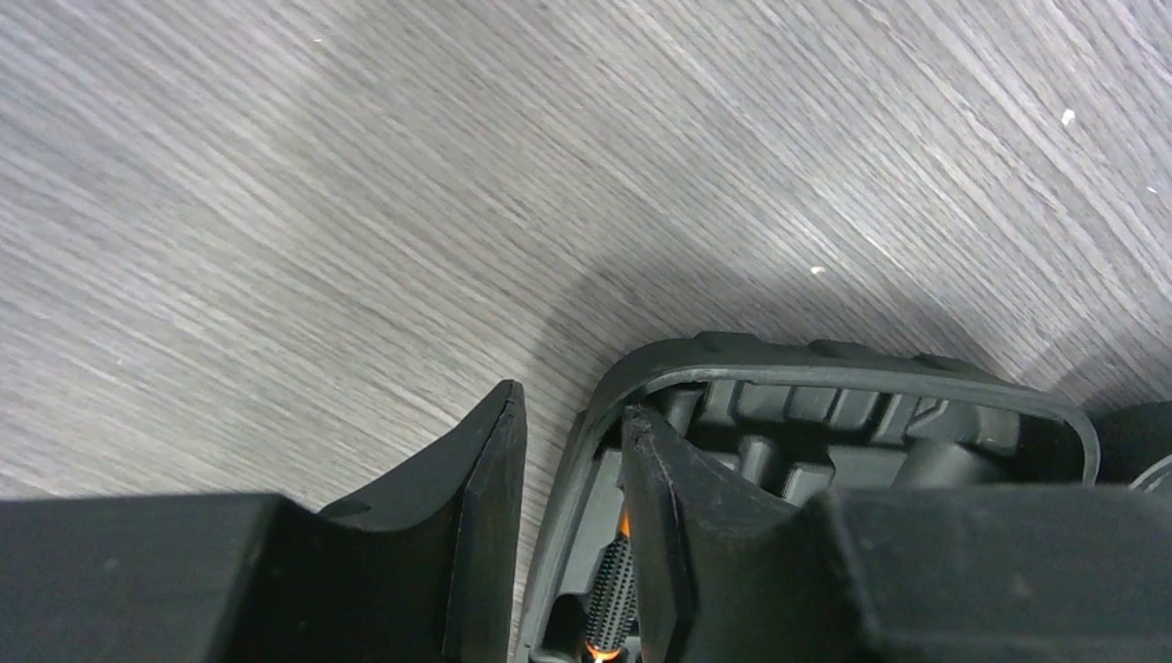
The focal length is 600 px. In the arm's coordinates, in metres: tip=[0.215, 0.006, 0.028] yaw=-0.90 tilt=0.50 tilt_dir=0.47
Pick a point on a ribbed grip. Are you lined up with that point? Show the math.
Ribbed grip: at (612, 594)
Spot straight below the gripper: (566, 370)
Gap right in the picture ≈ 0.011 m
Gap up in the picture ≈ -0.062 m
Picture right, in the arm's axes = (cos(yaw), sin(yaw)) = (cos(-0.90), sin(-0.90)) = (0.622, -0.783)
Picture up, in the arm's axes = (-sin(yaw), cos(yaw)) = (0.783, 0.622)
Move = gap right · picture right + gap up · picture up = 0.011 · (0.622, -0.783) + (-0.062) · (0.783, 0.622) = (-0.042, -0.047) m
Target = tip + move = (0.215, 0.006) + (-0.042, -0.047) = (0.173, -0.041) m
Length of the move = √((-0.042)² + (-0.047)²) = 0.063 m
Lined up (within 0.02 m)? 0.063 ≥ 0.02, so no
